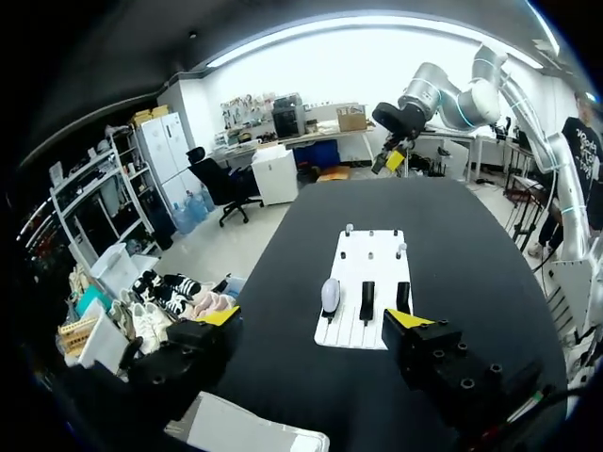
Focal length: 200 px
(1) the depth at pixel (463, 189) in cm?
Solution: approx. 59.7 cm
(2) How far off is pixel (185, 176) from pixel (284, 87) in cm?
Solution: approx. 218.1 cm
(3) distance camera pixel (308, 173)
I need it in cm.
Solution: approx. 272.7 cm
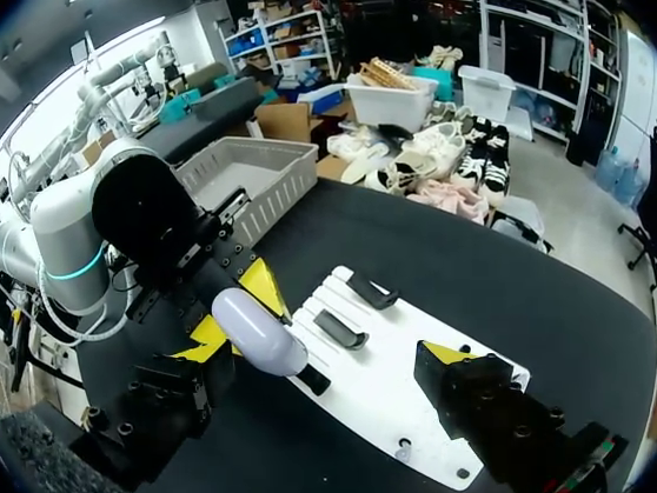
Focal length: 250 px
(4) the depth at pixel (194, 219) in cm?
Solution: approx. 16.5 cm
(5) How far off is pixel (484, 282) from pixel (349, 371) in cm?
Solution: approx. 21.4 cm
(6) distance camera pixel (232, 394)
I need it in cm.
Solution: approx. 25.5 cm
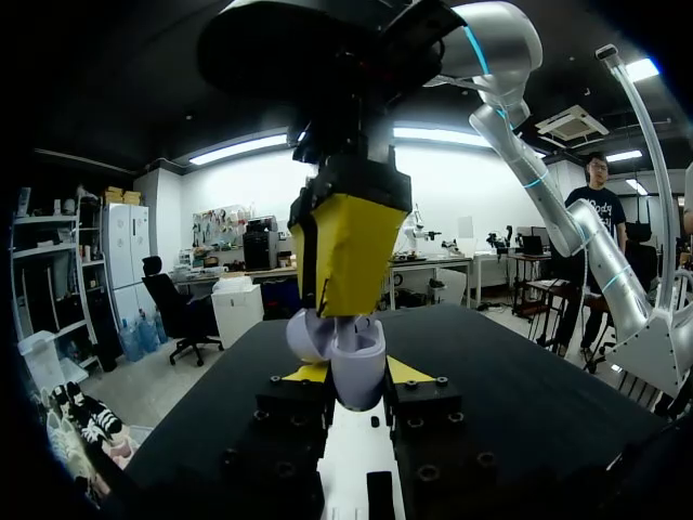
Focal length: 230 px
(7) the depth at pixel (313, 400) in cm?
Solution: approx. 7.3 cm
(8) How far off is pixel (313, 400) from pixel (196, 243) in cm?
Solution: approx. 392.5 cm
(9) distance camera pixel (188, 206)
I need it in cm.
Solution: approx. 288.6 cm
